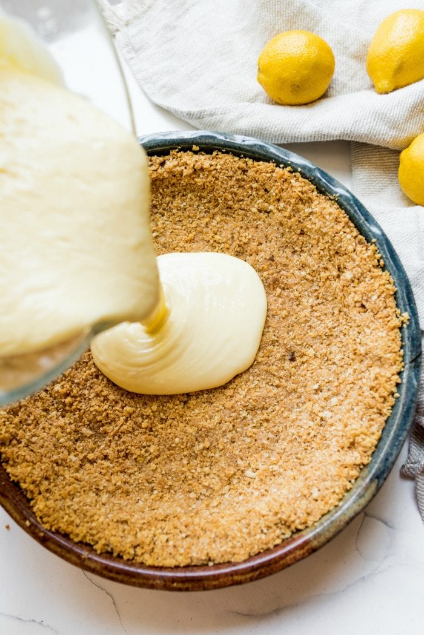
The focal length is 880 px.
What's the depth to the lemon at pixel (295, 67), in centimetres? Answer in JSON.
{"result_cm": 68.5}

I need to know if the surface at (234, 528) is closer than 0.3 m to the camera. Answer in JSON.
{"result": false}

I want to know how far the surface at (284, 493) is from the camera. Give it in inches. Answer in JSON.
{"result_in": 25.5}

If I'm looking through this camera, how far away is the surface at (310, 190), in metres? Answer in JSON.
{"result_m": 0.673}

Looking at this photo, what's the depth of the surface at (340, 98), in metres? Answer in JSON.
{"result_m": 0.718}

